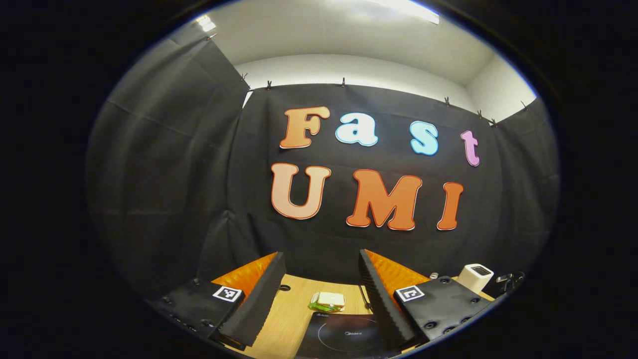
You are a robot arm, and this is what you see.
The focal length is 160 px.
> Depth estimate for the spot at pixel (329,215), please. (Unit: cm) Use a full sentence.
Measured from the camera, the spot at pixel (329,215) is 74.6 centimetres away.
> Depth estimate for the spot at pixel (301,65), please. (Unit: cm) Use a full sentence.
Measured from the camera, the spot at pixel (301,65) is 135.7 centimetres away.
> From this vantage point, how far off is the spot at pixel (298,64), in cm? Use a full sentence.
Relative to the camera, the spot at pixel (298,64) sits at a depth of 136.2 centimetres.
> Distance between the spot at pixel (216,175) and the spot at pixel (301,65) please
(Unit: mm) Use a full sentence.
The distance of the spot at pixel (216,175) from the spot at pixel (301,65) is about 1628 millimetres.
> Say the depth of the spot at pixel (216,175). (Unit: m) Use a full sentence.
From the lens, the spot at pixel (216,175) is about 0.711 metres away.
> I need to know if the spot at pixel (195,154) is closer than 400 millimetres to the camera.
No
